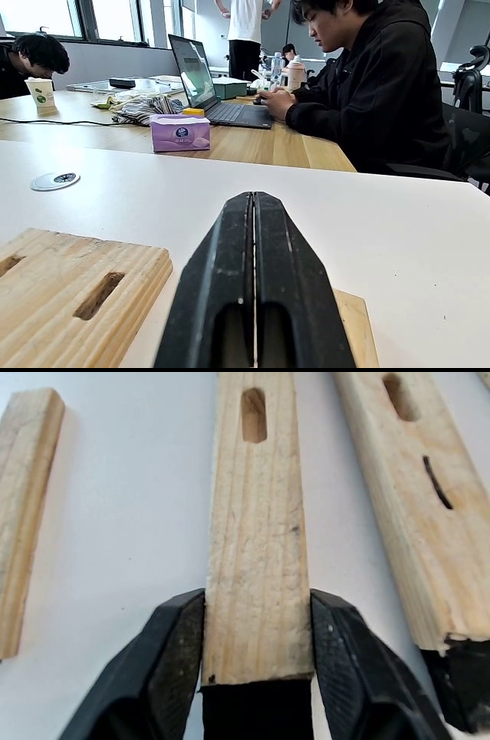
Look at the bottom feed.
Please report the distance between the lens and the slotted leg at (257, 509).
~9.8 cm
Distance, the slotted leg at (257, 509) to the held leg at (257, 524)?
~0.7 cm
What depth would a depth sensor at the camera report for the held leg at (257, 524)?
~9.6 cm
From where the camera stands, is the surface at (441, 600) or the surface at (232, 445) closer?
the surface at (441, 600)
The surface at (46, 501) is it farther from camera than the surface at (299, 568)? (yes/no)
yes
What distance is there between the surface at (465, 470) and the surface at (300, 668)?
~11.5 cm
